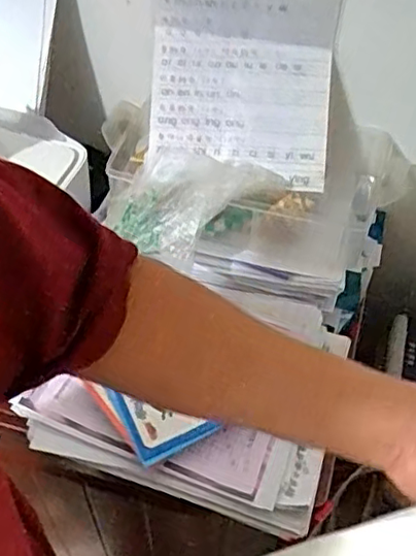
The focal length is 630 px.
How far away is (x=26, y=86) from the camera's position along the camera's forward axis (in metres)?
0.847

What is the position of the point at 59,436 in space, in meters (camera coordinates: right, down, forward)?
(-0.159, 0.169, 0.680)

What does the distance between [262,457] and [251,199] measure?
28.4 centimetres

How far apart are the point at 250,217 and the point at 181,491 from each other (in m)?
0.316

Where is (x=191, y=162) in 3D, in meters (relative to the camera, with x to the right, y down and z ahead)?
(-0.020, -0.135, 0.735)

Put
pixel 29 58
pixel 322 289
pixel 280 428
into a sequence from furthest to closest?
1. pixel 29 58
2. pixel 322 289
3. pixel 280 428

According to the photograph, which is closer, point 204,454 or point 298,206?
point 204,454

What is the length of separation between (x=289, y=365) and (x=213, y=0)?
0.529m

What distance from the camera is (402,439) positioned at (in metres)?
0.356

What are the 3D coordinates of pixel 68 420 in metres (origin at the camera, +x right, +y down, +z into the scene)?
(-0.151, 0.154, 0.689)

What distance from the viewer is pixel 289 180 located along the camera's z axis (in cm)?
76.6

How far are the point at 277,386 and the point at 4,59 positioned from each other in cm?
67.0

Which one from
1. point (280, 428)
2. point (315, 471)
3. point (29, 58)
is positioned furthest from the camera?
point (29, 58)

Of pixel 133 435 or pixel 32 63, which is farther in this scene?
pixel 32 63

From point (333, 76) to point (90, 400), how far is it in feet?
1.621

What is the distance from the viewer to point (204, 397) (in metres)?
0.364

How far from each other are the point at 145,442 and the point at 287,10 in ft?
1.674

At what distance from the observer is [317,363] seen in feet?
1.180

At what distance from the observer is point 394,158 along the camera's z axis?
82.9 cm

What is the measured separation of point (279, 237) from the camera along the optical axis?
2.555ft

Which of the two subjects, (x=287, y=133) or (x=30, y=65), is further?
(x=30, y=65)

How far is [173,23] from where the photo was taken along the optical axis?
2.470 ft

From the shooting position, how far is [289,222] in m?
0.739
